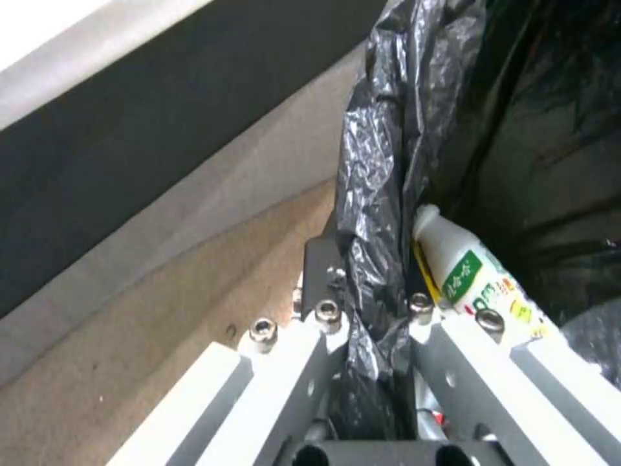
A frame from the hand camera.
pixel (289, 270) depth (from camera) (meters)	0.497
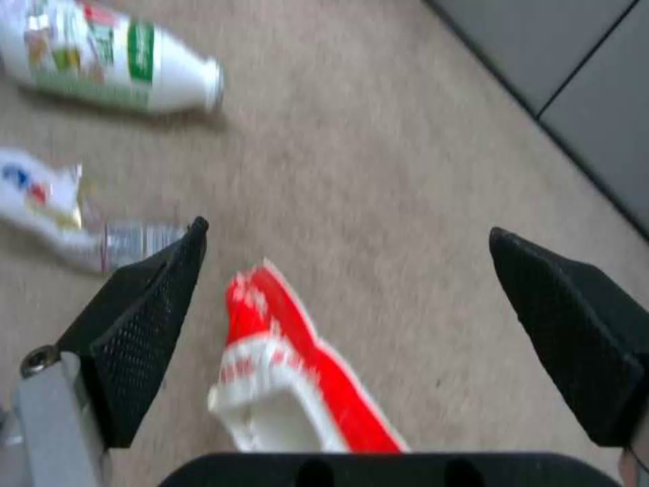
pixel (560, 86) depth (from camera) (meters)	0.739
